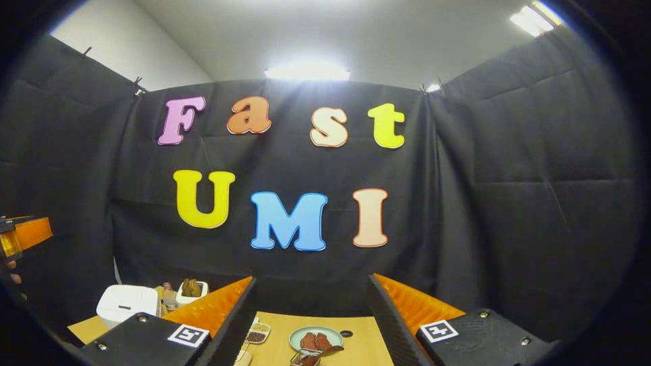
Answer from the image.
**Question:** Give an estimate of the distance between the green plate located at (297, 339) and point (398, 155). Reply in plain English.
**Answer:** Roughly 40.3 in in a straight line.

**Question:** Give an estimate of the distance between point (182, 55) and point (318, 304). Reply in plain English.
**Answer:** Roughly 134.4 in in a straight line.

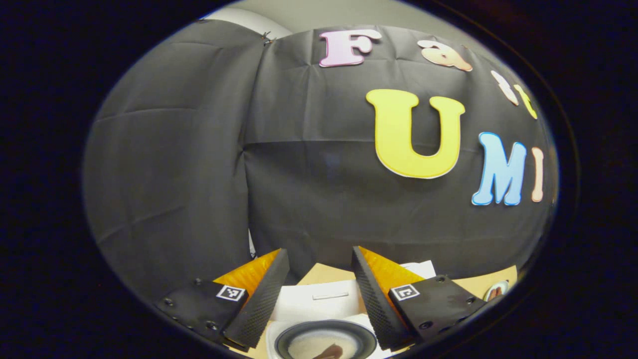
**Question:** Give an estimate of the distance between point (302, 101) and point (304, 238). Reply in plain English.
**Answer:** Roughly 26.3 in in a straight line.

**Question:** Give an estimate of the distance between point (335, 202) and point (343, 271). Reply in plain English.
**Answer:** Roughly 13.9 in in a straight line.

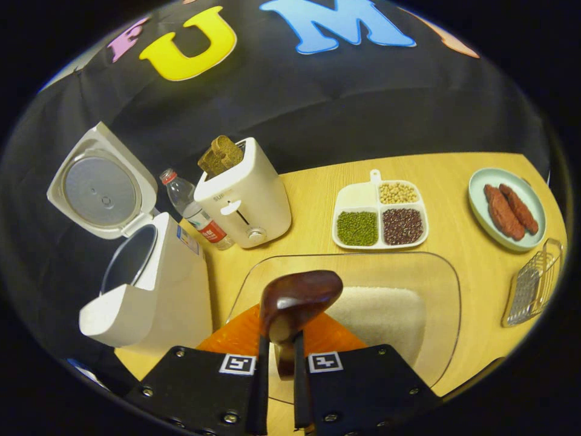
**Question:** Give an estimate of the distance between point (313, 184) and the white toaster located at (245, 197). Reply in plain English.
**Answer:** Roughly 8.8 in in a straight line.

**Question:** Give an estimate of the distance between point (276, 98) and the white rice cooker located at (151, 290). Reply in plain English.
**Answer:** Roughly 21.0 in in a straight line.

